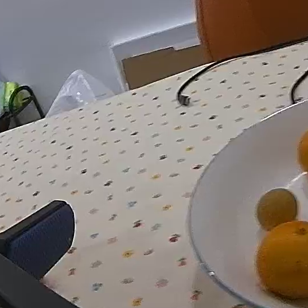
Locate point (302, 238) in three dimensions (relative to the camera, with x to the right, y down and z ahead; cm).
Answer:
(6.9, 4.1, 19.3)

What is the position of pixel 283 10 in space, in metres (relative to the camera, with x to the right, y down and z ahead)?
(0.204, -0.227, 0.631)

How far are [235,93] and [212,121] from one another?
58mm

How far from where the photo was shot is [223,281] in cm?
19.7

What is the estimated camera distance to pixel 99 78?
1937 millimetres

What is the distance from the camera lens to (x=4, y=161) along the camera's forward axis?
558mm

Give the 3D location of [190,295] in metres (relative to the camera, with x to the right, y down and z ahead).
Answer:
(0.020, 0.084, 0.244)

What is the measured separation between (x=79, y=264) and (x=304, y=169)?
17.7 centimetres

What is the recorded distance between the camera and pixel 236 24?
593 millimetres

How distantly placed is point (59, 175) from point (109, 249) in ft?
0.529

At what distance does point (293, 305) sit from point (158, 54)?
1649mm

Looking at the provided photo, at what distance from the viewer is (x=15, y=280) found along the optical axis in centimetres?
7.5

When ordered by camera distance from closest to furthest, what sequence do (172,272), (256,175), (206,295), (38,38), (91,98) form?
(206,295), (172,272), (256,175), (91,98), (38,38)

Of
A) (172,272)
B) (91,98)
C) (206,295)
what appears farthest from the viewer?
(91,98)

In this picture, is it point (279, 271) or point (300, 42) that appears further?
point (300, 42)

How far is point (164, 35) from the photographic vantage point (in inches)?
68.95

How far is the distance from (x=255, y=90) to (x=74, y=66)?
1586 mm

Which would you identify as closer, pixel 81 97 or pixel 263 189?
pixel 263 189

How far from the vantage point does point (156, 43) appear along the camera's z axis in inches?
69.58

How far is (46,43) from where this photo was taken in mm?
1898

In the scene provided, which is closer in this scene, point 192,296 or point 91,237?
point 192,296

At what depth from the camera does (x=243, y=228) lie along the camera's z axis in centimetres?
25.7

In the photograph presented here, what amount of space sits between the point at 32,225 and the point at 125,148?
0.338 metres
